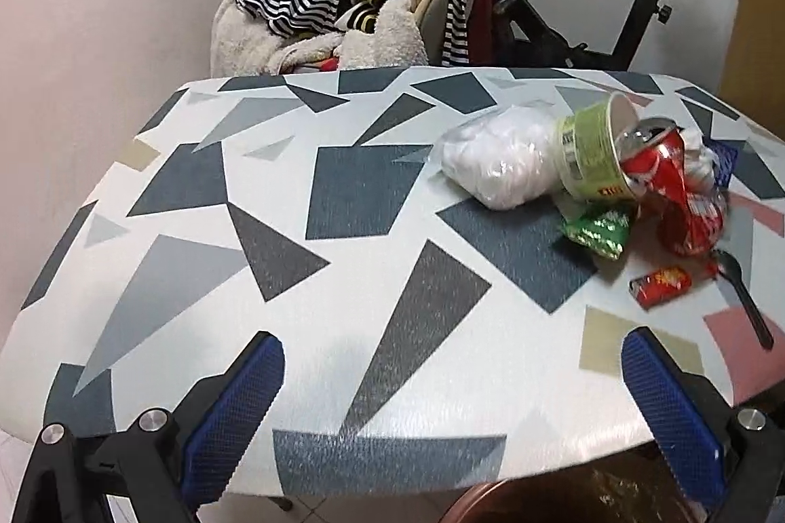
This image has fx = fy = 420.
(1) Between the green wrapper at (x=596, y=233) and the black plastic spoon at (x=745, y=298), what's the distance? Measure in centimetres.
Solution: 13.5
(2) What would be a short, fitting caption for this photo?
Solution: Litter on a patterned table
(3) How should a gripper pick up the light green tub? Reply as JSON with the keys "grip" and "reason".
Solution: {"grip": "gentle, around the sides", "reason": "squeezing too hard could crush its thin wall"}
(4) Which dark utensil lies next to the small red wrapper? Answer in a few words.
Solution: A black spoon
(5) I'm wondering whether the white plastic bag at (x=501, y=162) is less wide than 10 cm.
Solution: Yes.
